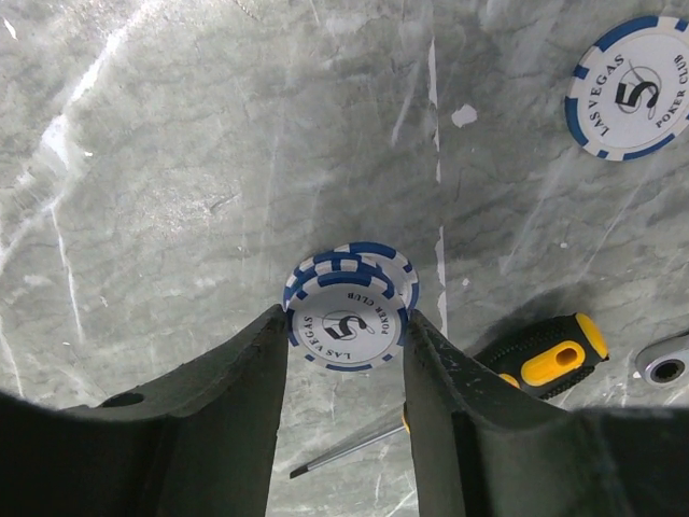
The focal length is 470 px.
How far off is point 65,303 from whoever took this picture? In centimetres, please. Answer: 17.6 cm.
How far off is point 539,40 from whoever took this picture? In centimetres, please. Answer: 12.5 cm.
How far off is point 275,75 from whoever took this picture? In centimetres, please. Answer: 13.1 cm.
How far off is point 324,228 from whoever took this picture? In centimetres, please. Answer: 15.8 cm.
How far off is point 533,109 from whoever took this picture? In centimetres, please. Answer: 13.5 cm.
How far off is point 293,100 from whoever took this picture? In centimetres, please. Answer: 13.5 cm.
